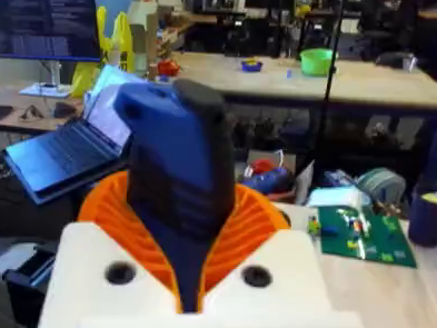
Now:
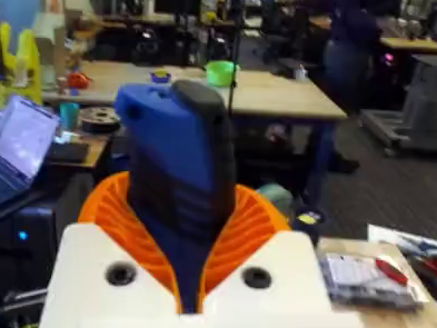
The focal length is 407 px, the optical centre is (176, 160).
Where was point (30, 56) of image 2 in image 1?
[124, 39]
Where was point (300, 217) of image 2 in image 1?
[424, 196]
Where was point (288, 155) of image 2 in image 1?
[394, 150]
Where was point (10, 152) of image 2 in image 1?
[102, 124]
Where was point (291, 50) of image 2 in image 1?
[396, 45]
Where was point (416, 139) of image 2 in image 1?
out of view
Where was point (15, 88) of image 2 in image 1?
hidden
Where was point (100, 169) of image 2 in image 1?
hidden
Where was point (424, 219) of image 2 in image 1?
out of view
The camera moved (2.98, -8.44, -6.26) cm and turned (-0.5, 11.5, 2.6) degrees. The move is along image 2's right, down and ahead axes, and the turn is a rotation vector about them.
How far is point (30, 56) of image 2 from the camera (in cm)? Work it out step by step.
Match in image 1: (124, 39)
Lens distortion: small
Without the rotation = (124, 39) rotated by (0.5, -11.5, -2.6) degrees = (31, 34)
Shift in y = 34 - 56 = -22 px
Pixels from centre = 34 - 160 = -126 px
Depth = (focal length × move down - pixels from centre × move ahead) / shift = (407 × (-8.44) - (-126) × (-6.26)) / (-22) = (-3435.08 - 788.76) / (-22) = -4223.84 / (-22) = 192.0 cm
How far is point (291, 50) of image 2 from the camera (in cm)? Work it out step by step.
Match in image 1: (396, 45)
Lens distortion: small
Without the rotation = (396, 45) rotated by (0.5, -11.5, -2.6) degrees = (295, 43)
Shift in y = 43 - 50 = -7 px, too small to triangulate
Estimated depth ≈ 625.1 cm
